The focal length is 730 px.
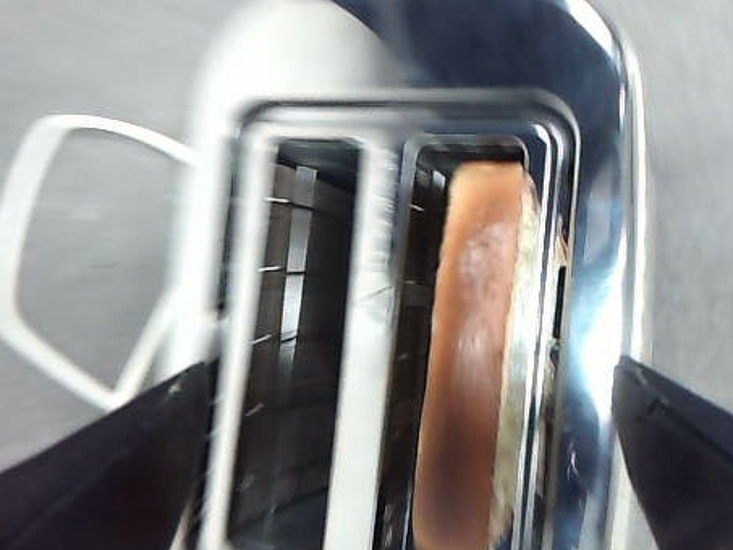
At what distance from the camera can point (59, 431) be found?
0.51m

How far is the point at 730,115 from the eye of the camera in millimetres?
357

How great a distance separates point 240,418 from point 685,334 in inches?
9.02

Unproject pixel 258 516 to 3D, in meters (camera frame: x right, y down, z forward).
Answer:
(-0.038, 0.085, 0.269)

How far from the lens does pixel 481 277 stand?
0.19 m

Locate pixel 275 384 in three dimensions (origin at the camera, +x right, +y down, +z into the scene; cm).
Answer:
(-3.3, 4.0, 27.6)

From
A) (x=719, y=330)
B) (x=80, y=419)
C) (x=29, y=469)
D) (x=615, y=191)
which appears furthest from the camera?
(x=80, y=419)

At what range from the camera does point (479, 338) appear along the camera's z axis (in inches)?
7.36

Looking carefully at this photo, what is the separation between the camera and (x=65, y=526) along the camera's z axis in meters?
0.09

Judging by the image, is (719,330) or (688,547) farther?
(719,330)

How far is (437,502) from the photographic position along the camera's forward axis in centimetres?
18.9

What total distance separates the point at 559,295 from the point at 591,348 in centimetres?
1.8

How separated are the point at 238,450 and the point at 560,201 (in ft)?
0.45

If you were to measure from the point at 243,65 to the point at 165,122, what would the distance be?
0.25 meters

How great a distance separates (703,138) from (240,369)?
0.26 meters

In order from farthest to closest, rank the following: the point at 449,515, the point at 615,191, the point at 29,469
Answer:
1. the point at 615,191
2. the point at 449,515
3. the point at 29,469

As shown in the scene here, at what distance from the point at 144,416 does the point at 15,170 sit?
49.1 cm

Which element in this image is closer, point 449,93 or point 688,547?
point 688,547

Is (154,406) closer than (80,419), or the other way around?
(154,406)

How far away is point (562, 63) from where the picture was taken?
21.6 centimetres

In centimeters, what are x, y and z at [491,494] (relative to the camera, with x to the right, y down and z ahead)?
(3.1, 5.4, 18.4)

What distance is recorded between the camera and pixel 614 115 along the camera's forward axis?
21.0 cm

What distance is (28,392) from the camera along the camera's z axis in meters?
0.53
